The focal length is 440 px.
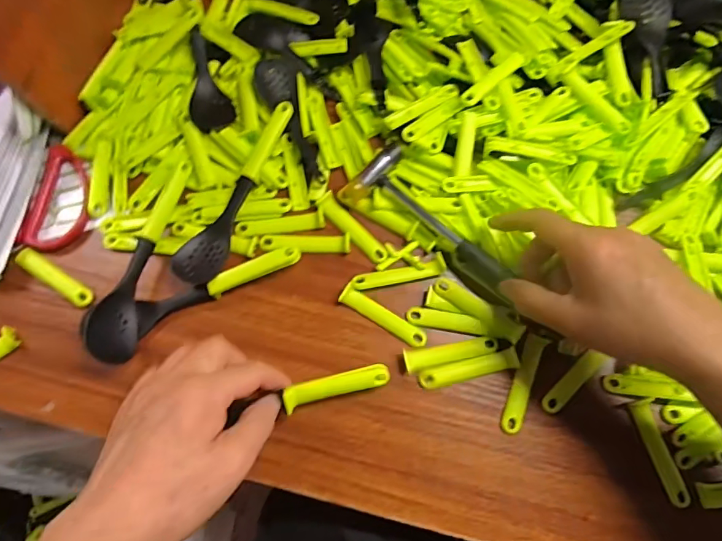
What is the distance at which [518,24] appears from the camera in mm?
424

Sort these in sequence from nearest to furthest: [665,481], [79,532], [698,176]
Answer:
1. [79,532]
2. [665,481]
3. [698,176]

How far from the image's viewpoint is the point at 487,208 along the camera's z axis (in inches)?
14.85

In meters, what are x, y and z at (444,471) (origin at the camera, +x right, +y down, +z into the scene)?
(0.061, 0.147, 0.322)

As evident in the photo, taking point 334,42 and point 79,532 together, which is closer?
point 79,532

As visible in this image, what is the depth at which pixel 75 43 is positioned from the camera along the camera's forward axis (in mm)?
378

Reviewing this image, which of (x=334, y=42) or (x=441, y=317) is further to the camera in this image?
(x=334, y=42)

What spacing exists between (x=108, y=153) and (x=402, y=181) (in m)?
0.265

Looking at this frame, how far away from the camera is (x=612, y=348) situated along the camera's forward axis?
266 mm

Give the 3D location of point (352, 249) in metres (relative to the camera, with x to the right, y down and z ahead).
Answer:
(-0.008, -0.017, 0.374)

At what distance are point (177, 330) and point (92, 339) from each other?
0.193 ft

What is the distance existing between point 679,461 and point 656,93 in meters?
0.301

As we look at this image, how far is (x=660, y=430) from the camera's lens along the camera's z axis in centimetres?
33.3

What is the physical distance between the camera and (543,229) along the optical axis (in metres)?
0.301

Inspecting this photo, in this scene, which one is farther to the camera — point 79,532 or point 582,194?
point 582,194

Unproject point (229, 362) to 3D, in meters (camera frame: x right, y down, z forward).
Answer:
(-0.093, 0.065, 0.312)

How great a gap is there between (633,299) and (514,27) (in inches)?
11.88

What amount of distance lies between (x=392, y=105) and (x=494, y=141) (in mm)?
96

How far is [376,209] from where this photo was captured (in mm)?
374

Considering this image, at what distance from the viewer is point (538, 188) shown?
0.366 m

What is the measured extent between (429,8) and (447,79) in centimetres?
7.6

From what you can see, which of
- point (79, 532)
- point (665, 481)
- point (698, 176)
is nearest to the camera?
point (79, 532)

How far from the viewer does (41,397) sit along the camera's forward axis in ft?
1.126
